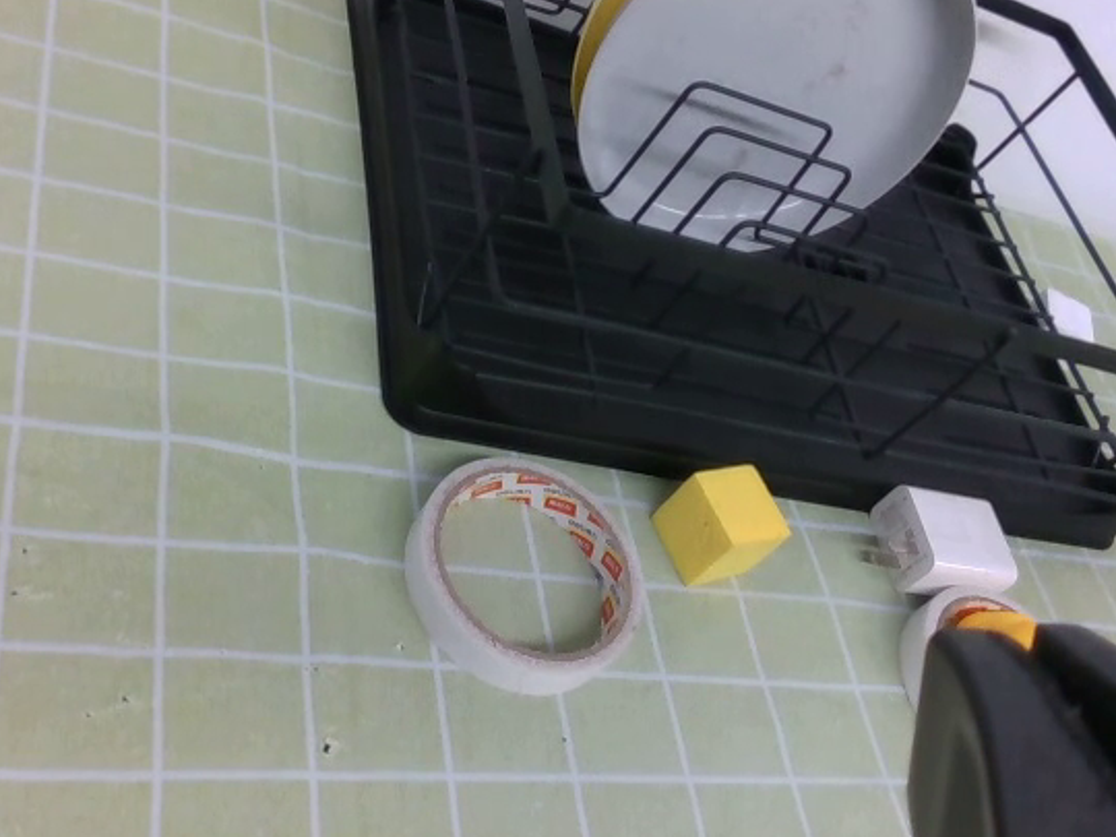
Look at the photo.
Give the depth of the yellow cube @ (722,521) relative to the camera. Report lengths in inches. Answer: Around 20.2 in.
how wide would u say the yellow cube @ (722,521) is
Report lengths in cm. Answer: Around 5.0 cm.
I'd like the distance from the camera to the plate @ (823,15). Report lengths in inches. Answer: Around 23.5 in.
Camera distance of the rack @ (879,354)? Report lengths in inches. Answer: Around 26.6 in.
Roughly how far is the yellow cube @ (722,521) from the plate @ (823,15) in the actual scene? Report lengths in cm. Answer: Around 25.6 cm.
